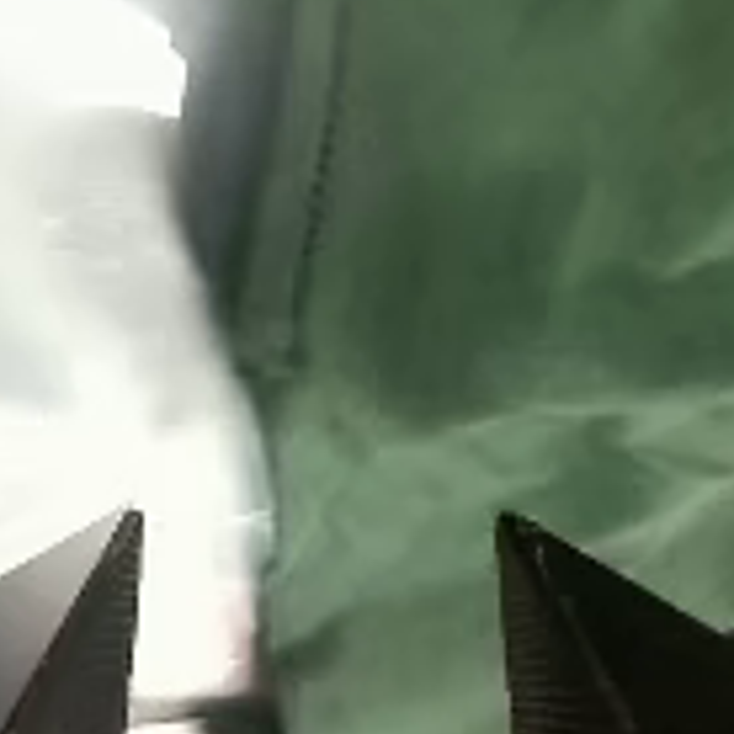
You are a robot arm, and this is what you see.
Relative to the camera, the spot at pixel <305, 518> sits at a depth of 0.24 metres.
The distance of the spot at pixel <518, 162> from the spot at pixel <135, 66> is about 0.06 metres.
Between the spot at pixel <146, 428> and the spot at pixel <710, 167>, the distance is 0.10 metres.
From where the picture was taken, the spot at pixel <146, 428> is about 0.20 metres away.
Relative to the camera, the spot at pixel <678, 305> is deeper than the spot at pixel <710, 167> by 0.03 metres.
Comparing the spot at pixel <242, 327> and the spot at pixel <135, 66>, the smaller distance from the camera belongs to the spot at pixel <135, 66>.
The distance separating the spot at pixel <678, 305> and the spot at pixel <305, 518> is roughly 0.08 metres.
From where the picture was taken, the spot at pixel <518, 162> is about 0.18 metres away.
